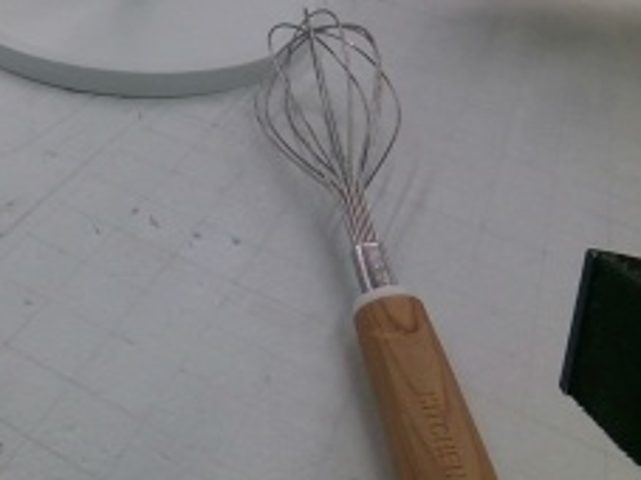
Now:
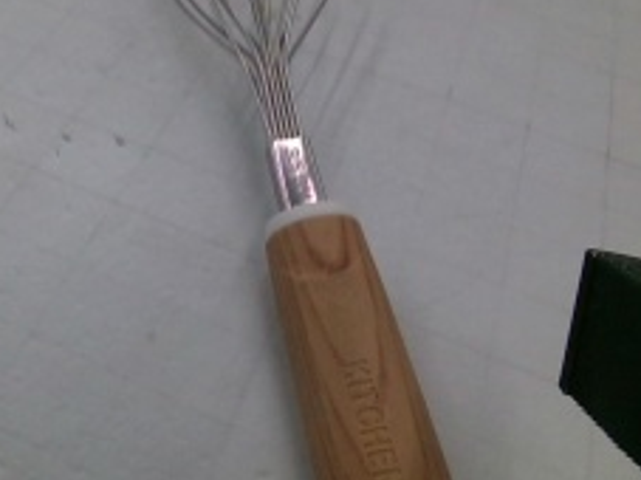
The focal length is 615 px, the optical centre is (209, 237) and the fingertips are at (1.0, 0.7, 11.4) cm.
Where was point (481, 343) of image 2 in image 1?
[516, 403]
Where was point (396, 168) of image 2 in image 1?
[445, 273]
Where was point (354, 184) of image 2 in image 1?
[412, 284]
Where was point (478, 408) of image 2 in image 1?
[517, 449]
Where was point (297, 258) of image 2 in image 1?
[380, 323]
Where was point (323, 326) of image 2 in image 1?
[402, 369]
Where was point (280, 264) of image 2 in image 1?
[367, 327]
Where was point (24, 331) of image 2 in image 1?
[175, 367]
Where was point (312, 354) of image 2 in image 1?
[393, 388]
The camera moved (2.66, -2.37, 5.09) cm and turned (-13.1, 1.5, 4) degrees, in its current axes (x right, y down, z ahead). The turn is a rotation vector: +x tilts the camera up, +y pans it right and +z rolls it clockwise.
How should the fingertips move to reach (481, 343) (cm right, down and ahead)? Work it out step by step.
In image 1: (516, 403)
Lens distortion: small
With the camera's turn undone = (516, 403) rotated by (13.1, -1.5, -4) degrees = (493, 237)
Disparity in y = 237 - 343 = -106 px
Pixels from centre = 237 - 237 = 0 px
Depth = (focal length * move down - pixels from centre * move ahead) / disparity = (615 * (-2.37) - 0 * 5.09) / (-106) = (-1457.55 - 0) / (-106) = -1457.55 / (-106) = 13.8 cm
Right of the camera = (x - centre x) * depth / focal length = (481 - 209) * 13.8 / 615 = 6.1 cm
Down from the camera = (y - centre y) * depth / focal length = (343 - 237) * 13.8 / 615 = 2.4 cm
From the fingertips = (right, down, depth) - fingertips = (6.1, 2.4, 13.8) - (1.0, 0.7, 11.4) = (5.1, 1.7, 2.4) cm
Would the fingertips close on that exact spot? no
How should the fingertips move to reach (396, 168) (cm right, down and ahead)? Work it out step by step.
In image 1: (445, 273)
Lens distortion: small
With the camera's turn undone = (445, 273) rotated by (13.1, -1.5, -4) degrees = (427, 116)
Disparity in y = 116 - 168 = -52 px
Pixels from centre = 116 - 237 = -121 px
Depth = (focal length * move down - pixels from centre * move ahead) / disparity = (615 * (-2.37) - (-121) * 5.09) / (-52) = (-1457.55 - (-615.89)) / (-52) = -841.66 / (-52) = 16.2 cm
Right of the camera = (x - centre x) * depth / focal length = (396 - 209) * 16.2 / 615 = 4.9 cm
Down from the camera = (y - centre y) * depth / focal length = (168 - 237) * 16.2 / 615 = -1.8 cm
From the fingertips = (right, down, depth) - fingertips = (4.9, -1.8, 16.2) - (1.0, 0.7, 11.4) = (3.9, -2.5, 4.8) cm
Would the fingertips close on that exact spot? no
